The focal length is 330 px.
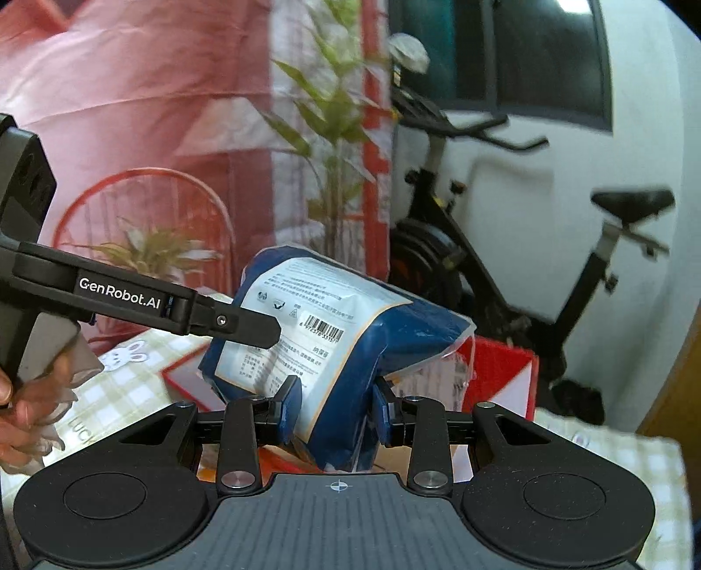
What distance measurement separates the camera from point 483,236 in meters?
1.136

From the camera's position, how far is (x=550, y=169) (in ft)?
2.821

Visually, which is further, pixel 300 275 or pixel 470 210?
pixel 470 210

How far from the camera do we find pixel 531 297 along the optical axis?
1.046 m

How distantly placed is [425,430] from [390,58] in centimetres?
102.4

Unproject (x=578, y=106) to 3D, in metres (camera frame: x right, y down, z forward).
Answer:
(0.878, -0.725, 0.766)

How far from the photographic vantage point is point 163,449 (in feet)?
0.204

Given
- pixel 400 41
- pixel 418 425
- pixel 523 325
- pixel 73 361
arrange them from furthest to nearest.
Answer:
pixel 400 41, pixel 523 325, pixel 73 361, pixel 418 425

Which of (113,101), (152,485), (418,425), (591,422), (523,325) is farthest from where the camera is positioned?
(591,422)

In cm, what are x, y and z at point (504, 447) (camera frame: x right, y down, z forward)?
(3.9, 3.3, 6.4)

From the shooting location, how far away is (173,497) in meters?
0.047

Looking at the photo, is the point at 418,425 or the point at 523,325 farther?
the point at 523,325

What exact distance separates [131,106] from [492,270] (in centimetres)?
123.2

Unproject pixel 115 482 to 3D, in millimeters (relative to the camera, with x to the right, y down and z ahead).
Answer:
(-44, 35, 47)

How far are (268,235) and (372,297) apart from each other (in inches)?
25.62

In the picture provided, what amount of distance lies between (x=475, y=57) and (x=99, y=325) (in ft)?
5.314

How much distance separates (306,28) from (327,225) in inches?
21.24

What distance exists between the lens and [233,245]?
28.04 inches

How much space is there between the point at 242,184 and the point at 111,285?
631mm

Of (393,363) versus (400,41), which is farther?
(400,41)

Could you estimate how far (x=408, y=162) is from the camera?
107.2 centimetres

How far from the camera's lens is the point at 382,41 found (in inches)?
27.97

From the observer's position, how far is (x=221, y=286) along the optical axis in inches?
28.69
